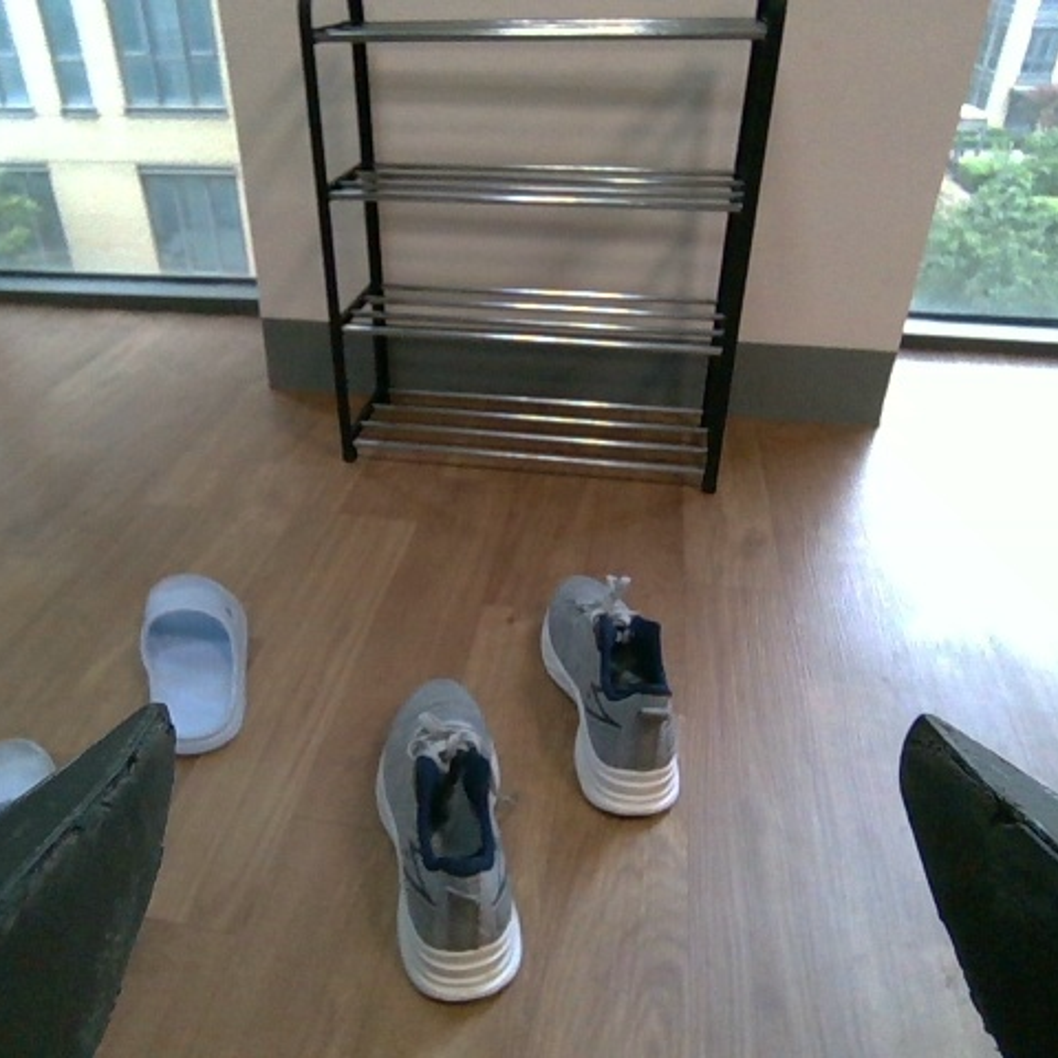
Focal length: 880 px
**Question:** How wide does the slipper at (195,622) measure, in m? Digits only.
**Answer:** 0.099

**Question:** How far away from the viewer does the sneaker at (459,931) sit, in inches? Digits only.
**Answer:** 22.9

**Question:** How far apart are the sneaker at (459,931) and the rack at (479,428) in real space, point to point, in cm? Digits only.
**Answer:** 85.2

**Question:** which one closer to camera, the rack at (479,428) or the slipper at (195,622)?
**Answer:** slipper

